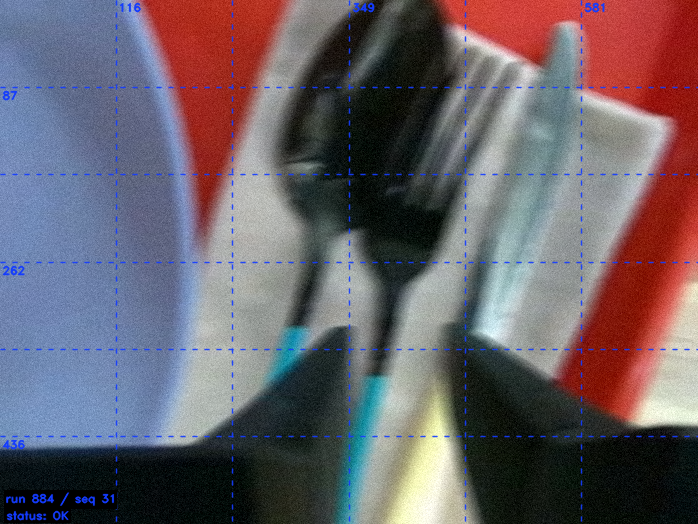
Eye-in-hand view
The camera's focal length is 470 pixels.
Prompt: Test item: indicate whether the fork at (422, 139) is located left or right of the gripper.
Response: Right.

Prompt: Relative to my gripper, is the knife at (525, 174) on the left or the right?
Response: Right.

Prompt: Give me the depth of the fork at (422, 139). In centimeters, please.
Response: 13.4 cm.

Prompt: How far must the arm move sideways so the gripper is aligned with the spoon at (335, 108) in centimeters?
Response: Left by 1.4 cm.

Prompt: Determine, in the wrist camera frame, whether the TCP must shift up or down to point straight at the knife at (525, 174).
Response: Up.

